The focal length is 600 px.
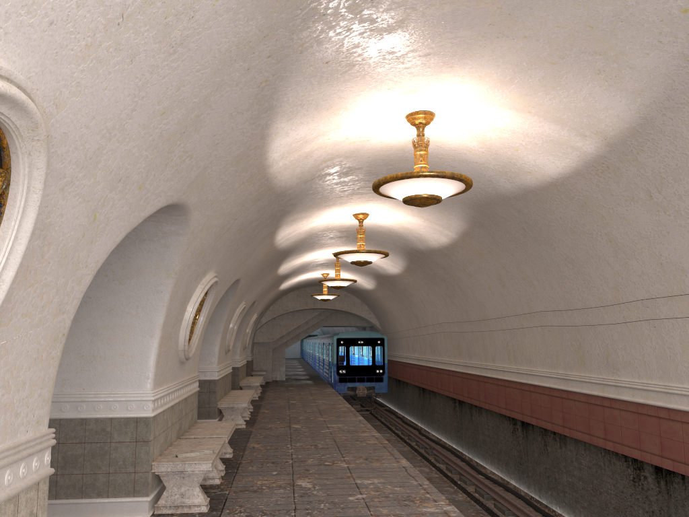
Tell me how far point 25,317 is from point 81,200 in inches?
25.6

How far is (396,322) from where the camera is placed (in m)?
21.3

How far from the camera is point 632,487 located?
7.45 m

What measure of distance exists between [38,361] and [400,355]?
19.2 metres

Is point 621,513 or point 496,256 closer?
point 621,513

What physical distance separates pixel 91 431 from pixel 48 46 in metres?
4.82

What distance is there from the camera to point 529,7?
163 inches

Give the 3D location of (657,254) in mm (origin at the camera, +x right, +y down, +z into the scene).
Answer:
(3259, -46, 6221)

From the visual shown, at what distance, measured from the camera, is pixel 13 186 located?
2357 millimetres

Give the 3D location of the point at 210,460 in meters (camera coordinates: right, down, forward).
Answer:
(-1.40, 2.10, 6.22)

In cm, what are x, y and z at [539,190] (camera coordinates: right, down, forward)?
(235, -82, 717)

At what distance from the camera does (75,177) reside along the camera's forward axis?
291 centimetres

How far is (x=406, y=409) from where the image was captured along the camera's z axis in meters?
21.2

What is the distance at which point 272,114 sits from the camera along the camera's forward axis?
4808mm

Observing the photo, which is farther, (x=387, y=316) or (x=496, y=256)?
(x=387, y=316)

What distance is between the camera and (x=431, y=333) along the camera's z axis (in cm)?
1686

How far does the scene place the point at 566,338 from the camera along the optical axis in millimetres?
8854

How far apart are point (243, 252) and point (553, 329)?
16.2 ft

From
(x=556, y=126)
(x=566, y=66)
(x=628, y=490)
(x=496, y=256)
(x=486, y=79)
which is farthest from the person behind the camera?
(x=496, y=256)

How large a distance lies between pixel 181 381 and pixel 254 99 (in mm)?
4647

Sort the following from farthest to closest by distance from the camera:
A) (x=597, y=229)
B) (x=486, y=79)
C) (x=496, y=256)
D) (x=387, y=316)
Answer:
(x=387, y=316)
(x=496, y=256)
(x=597, y=229)
(x=486, y=79)

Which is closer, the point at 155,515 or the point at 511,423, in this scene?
the point at 155,515

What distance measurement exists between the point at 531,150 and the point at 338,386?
59.1ft
